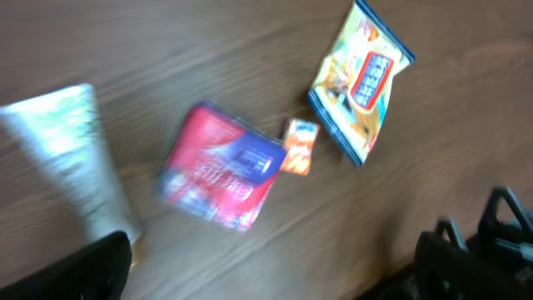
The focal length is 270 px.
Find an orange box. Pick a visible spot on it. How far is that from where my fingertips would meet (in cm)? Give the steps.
Where the fingertips would meet: pixel (264, 246), depth ≈ 9.5 cm
Orange box: pixel (302, 129), depth ≈ 38.8 cm
Forward = object depth - fingertip depth = 38.8 - 9.5 = 29.3 cm
Right of the fingertips ≈ 5.1 cm
Down from the fingertips ≈ -6.4 cm
Total distance = √(forward² + right² + down²) = √(29.3² + 5.1² + (-6.4)²) = 30.4 cm
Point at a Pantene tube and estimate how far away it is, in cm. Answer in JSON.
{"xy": [52, 122], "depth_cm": 28.4}
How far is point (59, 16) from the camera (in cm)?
30.0
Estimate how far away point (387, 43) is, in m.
0.425
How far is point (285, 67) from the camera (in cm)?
40.4
